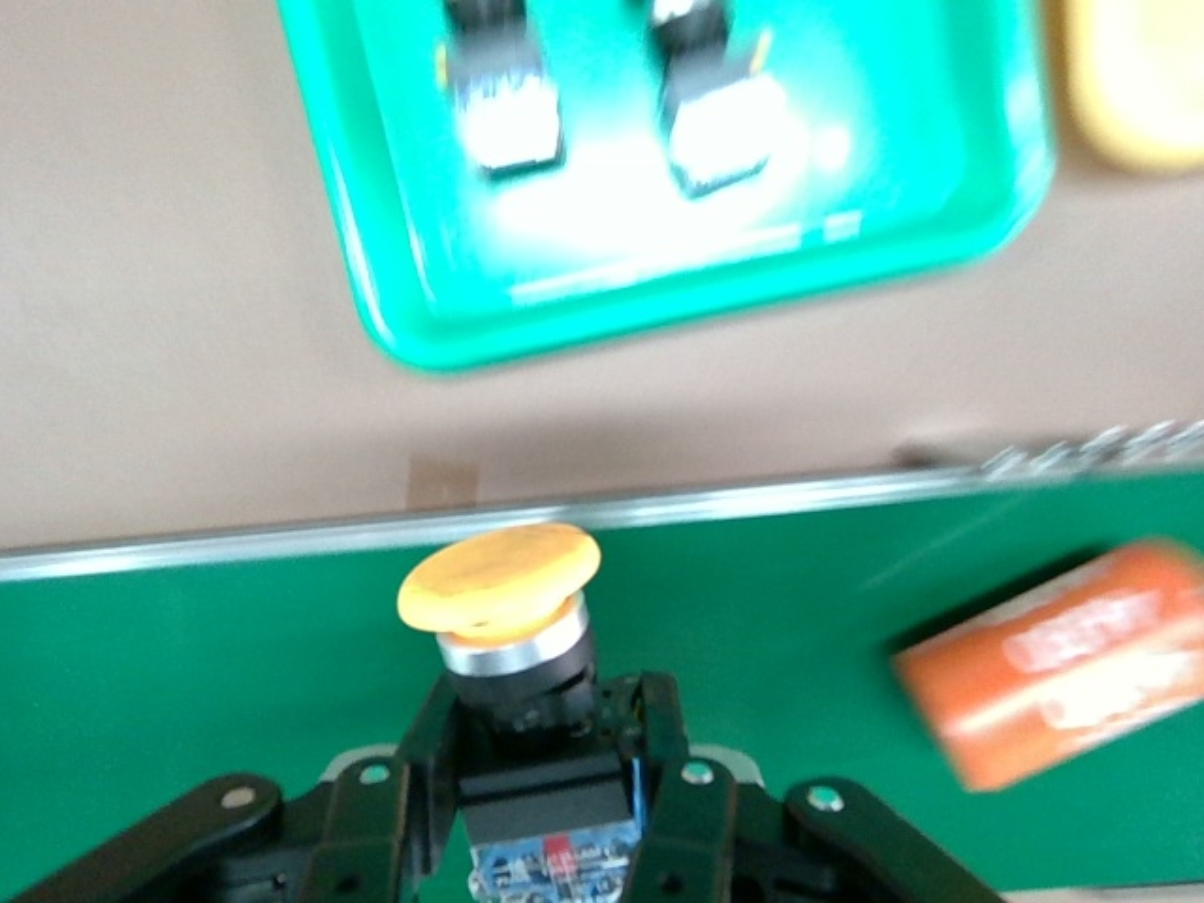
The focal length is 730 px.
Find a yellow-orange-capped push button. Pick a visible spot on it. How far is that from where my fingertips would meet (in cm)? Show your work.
Where the fingertips would meet: pixel (558, 719), depth ≈ 16.4 cm
Yellow-orange-capped push button: pixel (491, 587), depth ≈ 13.0 cm
Ahead = object depth − fingertip depth = 13.0 − 16.4 = -3.4 cm
Right of the fingertips ≈ -1.0 cm
Down from the fingertips ≈ -3.6 cm
Total distance = √(ahead² + right² + down²) = √((-3.4)² + (-1.0)² + (-3.6)²) = 5.1 cm
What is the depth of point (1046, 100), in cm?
27.3
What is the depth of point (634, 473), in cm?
30.5
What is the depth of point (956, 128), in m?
0.27
